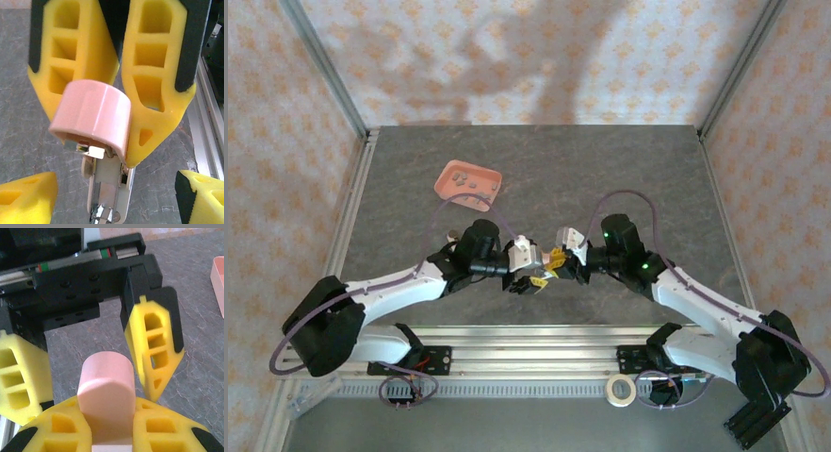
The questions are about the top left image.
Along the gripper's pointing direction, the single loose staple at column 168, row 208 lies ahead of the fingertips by 6.9 cm.
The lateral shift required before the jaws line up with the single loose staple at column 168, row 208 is 6.0 cm right.
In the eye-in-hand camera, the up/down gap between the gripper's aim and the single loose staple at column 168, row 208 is 11.4 cm down.
